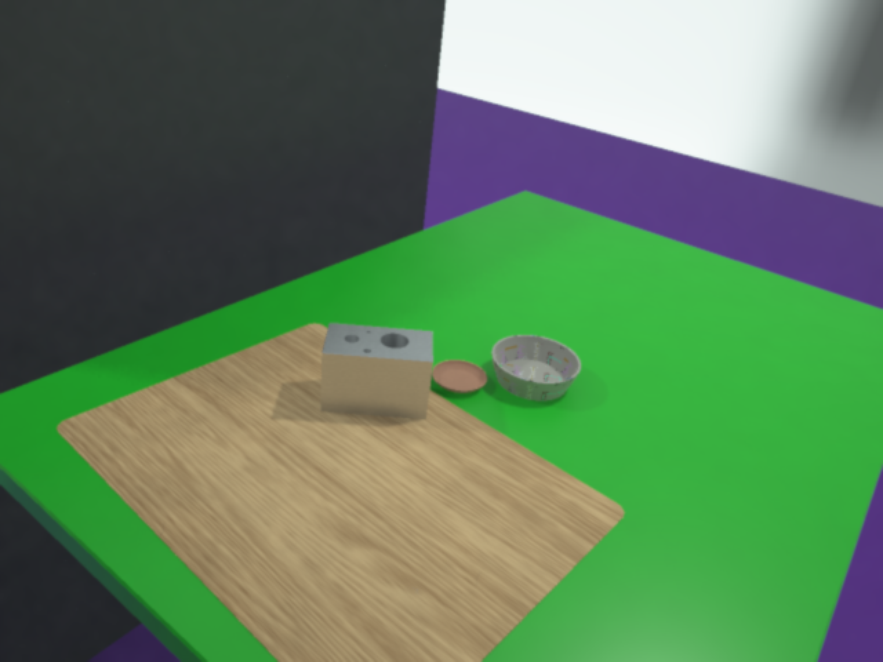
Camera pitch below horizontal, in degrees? around 30 degrees
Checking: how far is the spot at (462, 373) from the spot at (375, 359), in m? around 0.15 m
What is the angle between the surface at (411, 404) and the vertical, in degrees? around 0 degrees
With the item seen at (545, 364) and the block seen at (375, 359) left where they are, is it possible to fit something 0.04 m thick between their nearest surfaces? yes
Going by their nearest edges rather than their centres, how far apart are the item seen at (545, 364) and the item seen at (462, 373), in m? around 0.01 m
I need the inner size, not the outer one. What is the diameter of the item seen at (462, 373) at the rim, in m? around 0.06 m
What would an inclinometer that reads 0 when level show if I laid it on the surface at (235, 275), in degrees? around 90 degrees
